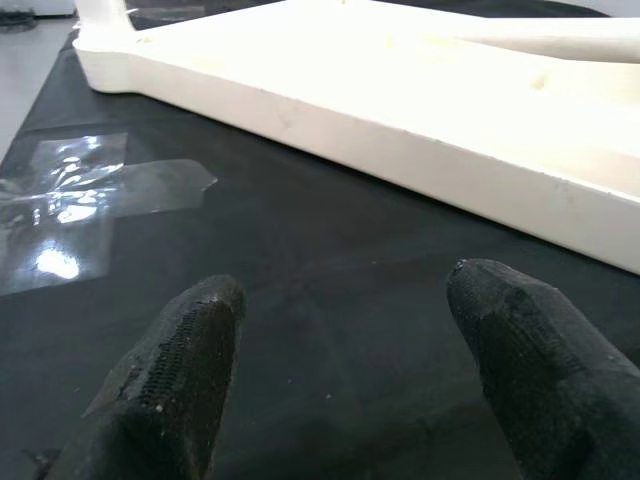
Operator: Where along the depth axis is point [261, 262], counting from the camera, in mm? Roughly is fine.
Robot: 212
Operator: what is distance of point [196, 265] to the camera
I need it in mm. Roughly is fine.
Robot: 207
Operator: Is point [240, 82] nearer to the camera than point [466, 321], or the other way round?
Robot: point [466, 321]
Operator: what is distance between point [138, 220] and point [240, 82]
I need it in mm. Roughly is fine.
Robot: 121
